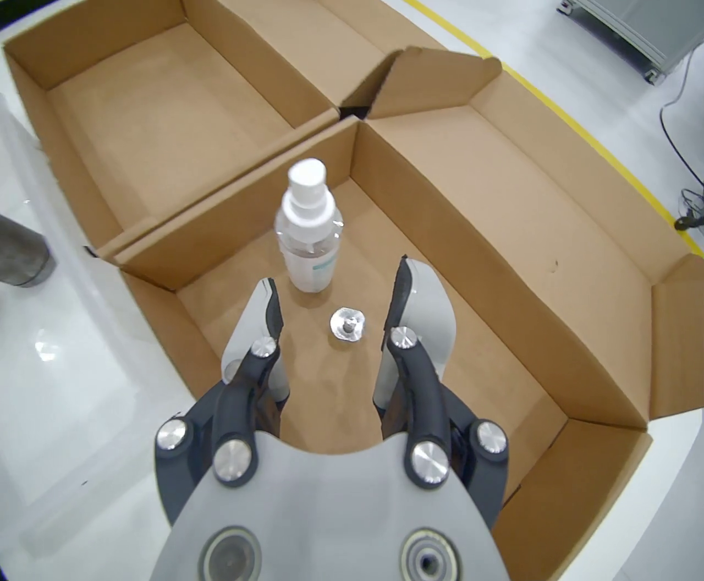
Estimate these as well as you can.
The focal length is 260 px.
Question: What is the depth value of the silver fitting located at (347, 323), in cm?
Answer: 18.5 cm

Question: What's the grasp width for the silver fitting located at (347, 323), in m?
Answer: 0.025 m

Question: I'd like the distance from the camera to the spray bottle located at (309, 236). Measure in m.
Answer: 0.140 m

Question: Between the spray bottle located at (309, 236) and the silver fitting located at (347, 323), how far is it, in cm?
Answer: 7.3 cm

